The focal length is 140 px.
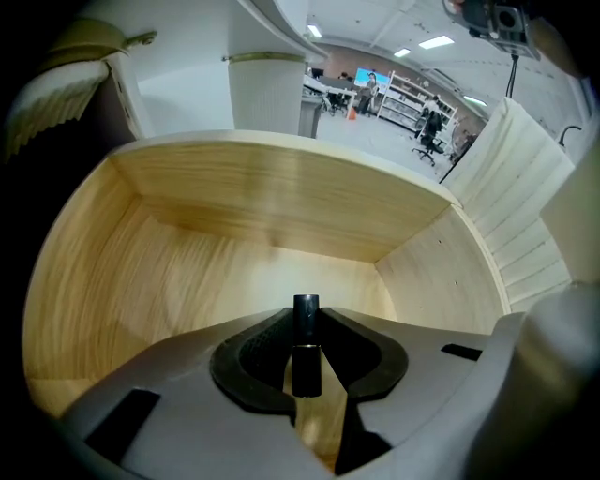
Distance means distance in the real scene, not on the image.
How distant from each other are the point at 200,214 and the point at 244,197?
2.15 inches

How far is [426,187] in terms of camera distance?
6.1cm

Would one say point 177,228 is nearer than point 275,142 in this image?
No

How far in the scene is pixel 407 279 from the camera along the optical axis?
0.350 ft

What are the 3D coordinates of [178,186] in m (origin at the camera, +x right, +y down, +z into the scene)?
(-0.090, -0.039, 0.080)

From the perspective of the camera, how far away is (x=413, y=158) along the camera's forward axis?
210.8cm

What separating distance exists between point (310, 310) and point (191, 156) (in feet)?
0.43

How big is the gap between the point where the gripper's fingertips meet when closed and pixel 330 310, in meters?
0.02

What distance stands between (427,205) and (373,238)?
0.05 m

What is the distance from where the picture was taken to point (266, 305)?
11.3cm

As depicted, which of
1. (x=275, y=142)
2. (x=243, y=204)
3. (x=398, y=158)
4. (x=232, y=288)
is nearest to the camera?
(x=275, y=142)

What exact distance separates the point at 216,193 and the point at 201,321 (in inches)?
4.16

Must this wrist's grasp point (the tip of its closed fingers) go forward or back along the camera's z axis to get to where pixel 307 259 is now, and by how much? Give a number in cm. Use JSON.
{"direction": "forward", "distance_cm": 2.7}

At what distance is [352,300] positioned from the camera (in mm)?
124

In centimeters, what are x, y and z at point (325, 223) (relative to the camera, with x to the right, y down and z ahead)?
(1.6, -1.1, 9.9)

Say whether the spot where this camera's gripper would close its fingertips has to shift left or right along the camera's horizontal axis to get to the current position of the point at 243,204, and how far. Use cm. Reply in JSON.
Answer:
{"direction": "left", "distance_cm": 4.9}

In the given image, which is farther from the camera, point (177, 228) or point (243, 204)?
point (177, 228)

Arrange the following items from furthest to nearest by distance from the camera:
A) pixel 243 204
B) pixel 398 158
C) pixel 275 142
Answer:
1. pixel 398 158
2. pixel 243 204
3. pixel 275 142

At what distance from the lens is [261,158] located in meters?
0.06

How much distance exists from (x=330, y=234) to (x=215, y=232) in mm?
111

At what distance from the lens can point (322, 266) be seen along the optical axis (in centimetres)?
13.5

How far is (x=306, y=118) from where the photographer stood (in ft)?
3.96

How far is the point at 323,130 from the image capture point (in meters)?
2.02

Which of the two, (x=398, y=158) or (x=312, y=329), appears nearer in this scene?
(x=312, y=329)

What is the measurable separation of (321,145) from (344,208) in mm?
39

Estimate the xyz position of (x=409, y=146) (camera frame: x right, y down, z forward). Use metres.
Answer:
(2.429, -2.136, 2.458)

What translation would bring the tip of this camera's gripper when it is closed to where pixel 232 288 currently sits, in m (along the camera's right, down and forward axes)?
(-0.070, -0.010, 0.004)
